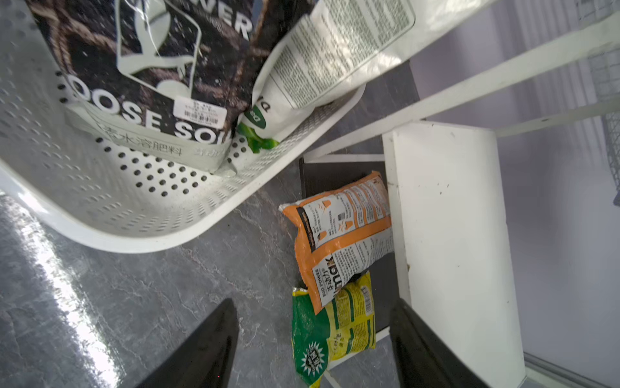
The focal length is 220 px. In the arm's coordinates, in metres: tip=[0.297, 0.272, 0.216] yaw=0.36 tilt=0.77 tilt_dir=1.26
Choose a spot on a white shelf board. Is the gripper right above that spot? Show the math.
White shelf board: pixel (449, 235)
Where the gripper would land: (227, 248)
Error right in the picture ≈ 0.171 m
Error up in the picture ≈ 0.023 m
Picture right, in the arm's axes = (cos(yaw), sin(yaw)) = (cos(0.36), sin(0.36)) = (0.936, 0.352)
Picture up, in the arm's axes = (-sin(yaw), cos(yaw)) = (-0.352, 0.936)
Move = error right × picture right + error up × picture up = 0.171 × (0.936, 0.352) + 0.023 × (-0.352, 0.936) = (0.152, 0.082) m
Goal = tip + move = (0.297, 0.272) + (0.152, 0.082) = (0.449, 0.354) m
Distance to move = √(0.152² + 0.082²) = 0.173 m
Lined up (within 0.02 m)? 0.173 ≥ 0.02, so no
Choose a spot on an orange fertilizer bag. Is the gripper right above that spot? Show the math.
Orange fertilizer bag: pixel (338, 235)
Where the gripper would land: (227, 248)
Error right in the picture ≈ 0.127 m
Error up in the picture ≈ 0.015 m
Picture right, in the arm's axes = (cos(yaw), sin(yaw)) = (cos(0.36), sin(0.36)) = (0.936, 0.352)
Picture up, in the arm's axes = (-sin(yaw), cos(yaw)) = (-0.352, 0.936)
Move = error right × picture right + error up × picture up = 0.127 × (0.936, 0.352) + 0.015 × (-0.352, 0.936) = (0.114, 0.059) m
Goal = tip + move = (0.297, 0.272) + (0.114, 0.059) = (0.411, 0.331) m
Distance to move = √(0.114² + 0.059²) = 0.128 m
Lined up (within 0.02 m)? 0.128 ≥ 0.02, so no
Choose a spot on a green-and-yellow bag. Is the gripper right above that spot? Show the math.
Green-and-yellow bag: pixel (332, 330)
Where the gripper would land: (227, 248)
Error right in the picture ≈ 0.124 m
Error up in the picture ≈ -0.099 m
Picture right, in the arm's axes = (cos(yaw), sin(yaw)) = (cos(0.36), sin(0.36)) = (0.936, 0.352)
Picture up, in the arm's axes = (-sin(yaw), cos(yaw)) = (-0.352, 0.936)
Move = error right × picture right + error up × picture up = 0.124 × (0.936, 0.352) + (-0.099) × (-0.352, 0.936) = (0.151, -0.049) m
Goal = tip + move = (0.297, 0.272) + (0.151, -0.049) = (0.448, 0.223) m
Distance to move = √(0.151² + (-0.049)²) = 0.159 m
Lined up (within 0.02 m)? 0.159 ≥ 0.02, so no
